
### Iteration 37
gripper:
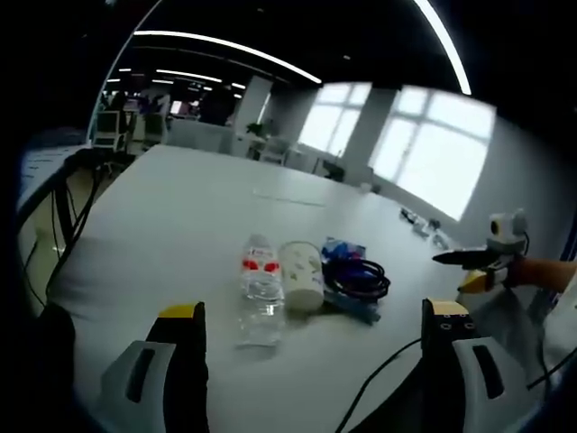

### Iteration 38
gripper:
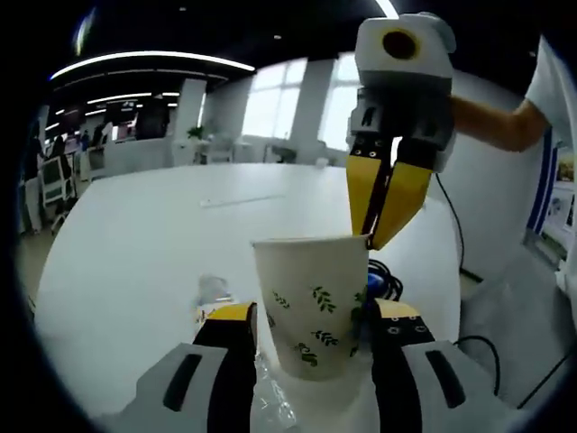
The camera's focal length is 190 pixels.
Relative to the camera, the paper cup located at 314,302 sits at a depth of 0.08 meters.
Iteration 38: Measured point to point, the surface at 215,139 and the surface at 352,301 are 3.31 meters apart.
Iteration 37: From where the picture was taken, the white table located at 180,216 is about 0.32 meters away.
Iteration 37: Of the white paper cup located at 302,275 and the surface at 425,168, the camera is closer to the white paper cup located at 302,275.
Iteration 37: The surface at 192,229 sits 0.30 meters from the camera.
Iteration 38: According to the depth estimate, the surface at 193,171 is 0.73 meters from the camera.
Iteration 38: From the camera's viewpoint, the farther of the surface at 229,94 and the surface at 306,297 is the surface at 229,94.
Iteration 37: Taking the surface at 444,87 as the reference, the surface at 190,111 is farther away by 0.60 meters.
